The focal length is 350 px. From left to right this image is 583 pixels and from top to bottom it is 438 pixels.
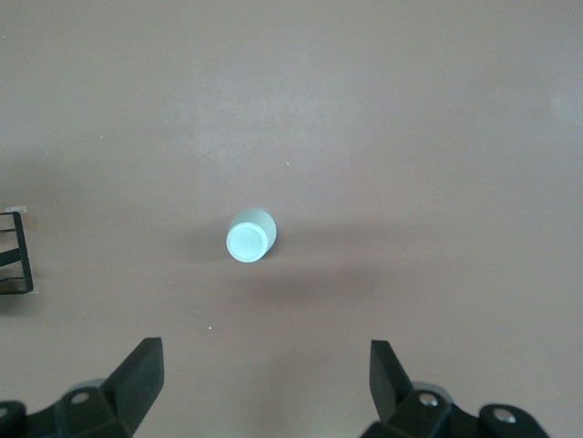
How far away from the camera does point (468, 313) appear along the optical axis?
0.586 metres

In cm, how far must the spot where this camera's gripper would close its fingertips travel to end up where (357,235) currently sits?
41.7

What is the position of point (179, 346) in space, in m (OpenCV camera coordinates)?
(-0.192, 0.211, 0.590)

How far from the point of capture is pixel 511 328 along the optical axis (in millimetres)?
590

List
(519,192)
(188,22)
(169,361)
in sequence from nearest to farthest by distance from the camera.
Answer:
1. (188,22)
2. (519,192)
3. (169,361)

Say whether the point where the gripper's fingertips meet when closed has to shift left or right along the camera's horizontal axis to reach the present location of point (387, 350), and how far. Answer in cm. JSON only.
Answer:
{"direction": "right", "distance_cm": 4.7}

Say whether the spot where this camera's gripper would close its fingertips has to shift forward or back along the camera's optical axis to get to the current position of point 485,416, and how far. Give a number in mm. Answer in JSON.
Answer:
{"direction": "back", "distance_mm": 67}

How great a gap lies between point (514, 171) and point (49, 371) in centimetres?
83.4

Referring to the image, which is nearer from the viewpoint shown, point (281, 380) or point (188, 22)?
point (188, 22)

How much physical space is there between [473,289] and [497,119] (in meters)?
0.272

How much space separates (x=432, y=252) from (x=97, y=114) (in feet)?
1.854

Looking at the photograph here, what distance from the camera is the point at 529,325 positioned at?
1.934 feet

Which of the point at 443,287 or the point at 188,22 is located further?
the point at 443,287

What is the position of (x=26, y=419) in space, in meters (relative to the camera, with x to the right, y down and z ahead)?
(-0.078, 0.058, 0.103)

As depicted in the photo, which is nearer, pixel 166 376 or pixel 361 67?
pixel 361 67

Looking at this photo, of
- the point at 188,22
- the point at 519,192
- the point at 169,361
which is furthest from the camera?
the point at 169,361

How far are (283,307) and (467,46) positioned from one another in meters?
0.492

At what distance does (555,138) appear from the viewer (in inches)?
21.36

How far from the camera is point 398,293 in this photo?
579mm

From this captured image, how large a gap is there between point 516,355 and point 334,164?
45.2 centimetres

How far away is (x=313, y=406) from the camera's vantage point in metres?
0.609

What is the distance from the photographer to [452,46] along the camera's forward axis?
20.49 inches

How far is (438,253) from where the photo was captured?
22.41 inches

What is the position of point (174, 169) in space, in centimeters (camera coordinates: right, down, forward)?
(-18.5, -7.9, 54.4)

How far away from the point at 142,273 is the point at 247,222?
0.218 m

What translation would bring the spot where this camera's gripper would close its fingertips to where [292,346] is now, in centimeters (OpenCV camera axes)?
(0.9, 15.2, 42.8)

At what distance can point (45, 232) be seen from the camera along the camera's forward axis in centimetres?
55.8
